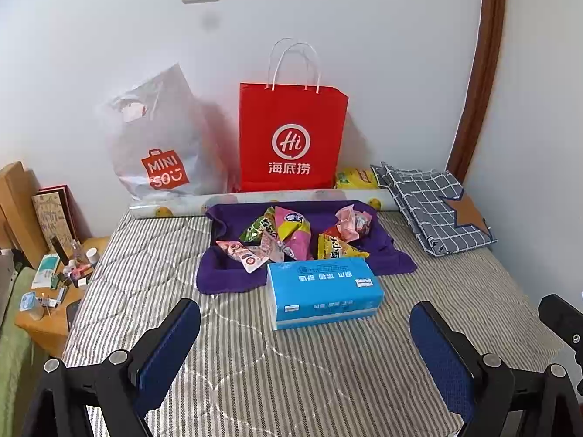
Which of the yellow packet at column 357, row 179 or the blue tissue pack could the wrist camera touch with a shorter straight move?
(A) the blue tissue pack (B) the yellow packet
A
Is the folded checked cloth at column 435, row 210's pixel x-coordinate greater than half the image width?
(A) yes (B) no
A
